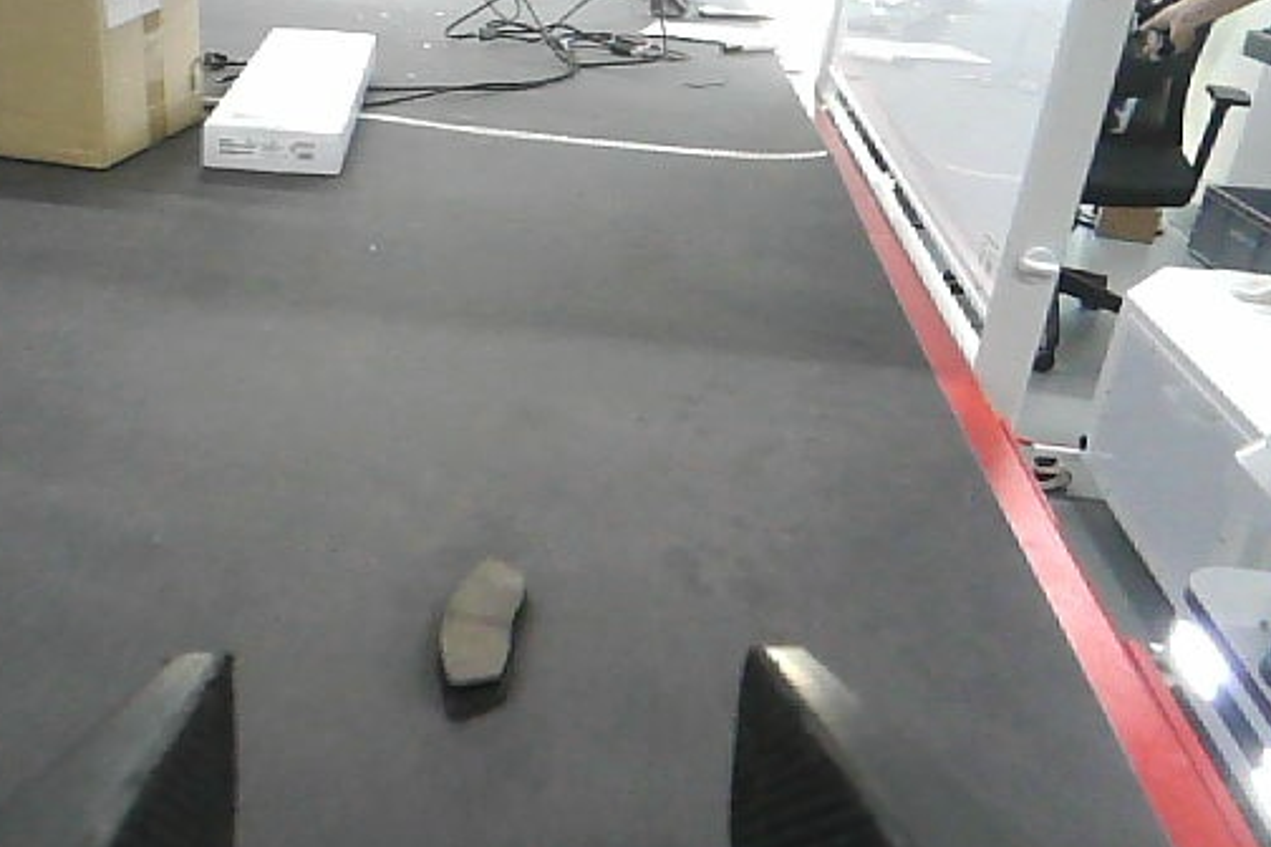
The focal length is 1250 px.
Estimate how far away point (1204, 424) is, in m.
1.60
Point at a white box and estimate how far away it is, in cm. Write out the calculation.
Position in the image: (288, 117)
Edge pixels: (226, 95), (360, 106)
Apparent size = sqrt((360 - 226)**2 + (106 - 95)**2) = 134 px
Actual size ~ 14.3 cm
Depth = focal length * actual size / apparent size = 1250 * 14.3 / 134 = 133.4 cm
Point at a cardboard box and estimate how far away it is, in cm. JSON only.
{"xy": [36, 36], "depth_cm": 117.2}
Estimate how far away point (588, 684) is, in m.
0.55
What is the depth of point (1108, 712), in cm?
56.0
